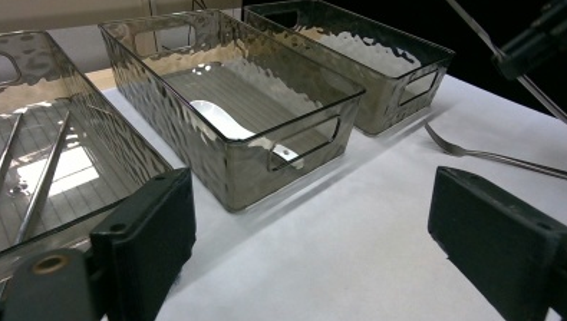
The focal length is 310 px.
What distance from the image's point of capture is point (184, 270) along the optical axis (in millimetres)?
219

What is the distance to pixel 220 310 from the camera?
0.658ft

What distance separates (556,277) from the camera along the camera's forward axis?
0.193 feet

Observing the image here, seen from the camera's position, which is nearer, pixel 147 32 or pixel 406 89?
pixel 406 89

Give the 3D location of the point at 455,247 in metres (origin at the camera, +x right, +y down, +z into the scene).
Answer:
(0.046, 0.023, 0.082)

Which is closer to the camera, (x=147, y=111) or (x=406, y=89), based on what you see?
(x=147, y=111)

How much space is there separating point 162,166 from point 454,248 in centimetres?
16.2

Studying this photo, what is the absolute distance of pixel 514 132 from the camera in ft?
1.357

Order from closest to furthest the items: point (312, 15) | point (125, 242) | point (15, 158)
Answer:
point (125, 242)
point (15, 158)
point (312, 15)

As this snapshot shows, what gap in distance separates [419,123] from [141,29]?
0.368 meters

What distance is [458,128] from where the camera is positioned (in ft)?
1.329

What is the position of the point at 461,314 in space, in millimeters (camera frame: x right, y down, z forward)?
(125, 108, 214)

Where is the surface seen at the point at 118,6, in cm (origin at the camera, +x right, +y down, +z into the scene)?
(-63.1, -59.1, 119.6)

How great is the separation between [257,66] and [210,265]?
0.885 feet

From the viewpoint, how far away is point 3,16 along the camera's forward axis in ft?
3.403

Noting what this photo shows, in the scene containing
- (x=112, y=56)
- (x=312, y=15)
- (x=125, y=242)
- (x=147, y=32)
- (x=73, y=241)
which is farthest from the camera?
(x=312, y=15)

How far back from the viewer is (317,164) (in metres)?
0.307

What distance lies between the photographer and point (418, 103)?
0.406 meters

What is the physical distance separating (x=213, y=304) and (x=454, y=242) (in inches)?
6.60

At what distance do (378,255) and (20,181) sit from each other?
11.76 inches

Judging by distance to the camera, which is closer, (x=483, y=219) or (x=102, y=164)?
(x=483, y=219)

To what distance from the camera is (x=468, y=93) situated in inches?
19.32

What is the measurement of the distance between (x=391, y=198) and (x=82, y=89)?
0.299 meters
